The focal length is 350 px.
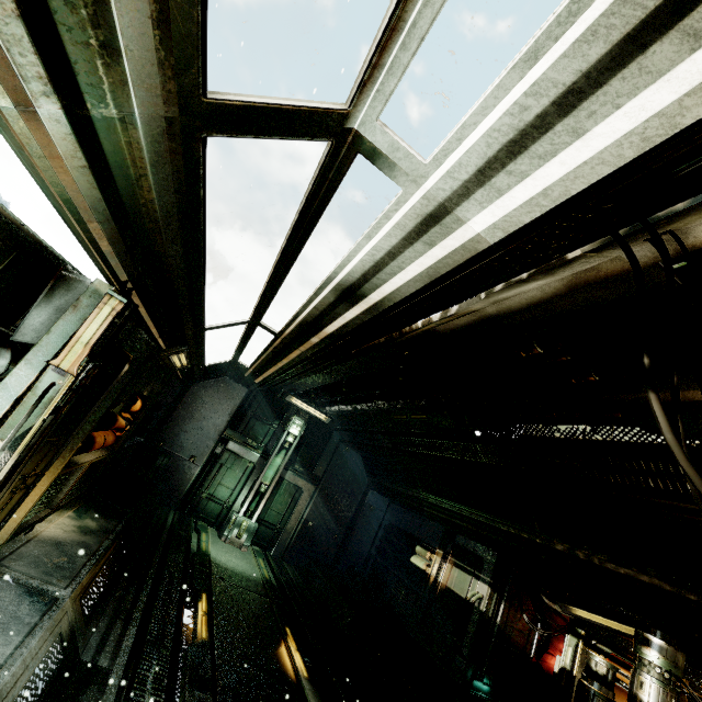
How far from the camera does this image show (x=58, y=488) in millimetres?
5086

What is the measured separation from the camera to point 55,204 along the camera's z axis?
1.68 meters

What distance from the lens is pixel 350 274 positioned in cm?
273

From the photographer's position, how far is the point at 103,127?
1290mm

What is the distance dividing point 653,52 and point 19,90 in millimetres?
1887

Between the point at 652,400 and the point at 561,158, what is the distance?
1.12 meters

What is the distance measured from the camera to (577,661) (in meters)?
5.71

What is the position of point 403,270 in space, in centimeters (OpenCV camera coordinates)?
(35, -55, 238)

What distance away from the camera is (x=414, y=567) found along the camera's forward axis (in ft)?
33.5

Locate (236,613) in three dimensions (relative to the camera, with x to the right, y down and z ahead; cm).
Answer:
(-204, 467, 624)

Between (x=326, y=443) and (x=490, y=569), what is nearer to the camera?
(x=490, y=569)

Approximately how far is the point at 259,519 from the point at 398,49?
473 inches

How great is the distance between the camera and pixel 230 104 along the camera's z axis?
52.6 inches

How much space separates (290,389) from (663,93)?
1165cm

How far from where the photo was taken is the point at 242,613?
20.9 ft

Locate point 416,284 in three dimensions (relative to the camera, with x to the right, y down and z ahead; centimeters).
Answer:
(46, -46, 245)

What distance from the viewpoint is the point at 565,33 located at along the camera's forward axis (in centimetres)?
105

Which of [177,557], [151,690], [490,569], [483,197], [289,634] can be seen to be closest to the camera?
[483,197]

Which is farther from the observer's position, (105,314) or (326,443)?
(326,443)

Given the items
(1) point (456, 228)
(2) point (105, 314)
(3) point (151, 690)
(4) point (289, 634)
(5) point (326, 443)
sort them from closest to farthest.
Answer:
(1) point (456, 228) < (2) point (105, 314) < (3) point (151, 690) < (4) point (289, 634) < (5) point (326, 443)

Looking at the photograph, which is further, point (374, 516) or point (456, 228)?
point (374, 516)

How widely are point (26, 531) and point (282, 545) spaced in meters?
7.98

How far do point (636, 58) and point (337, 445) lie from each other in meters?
12.2
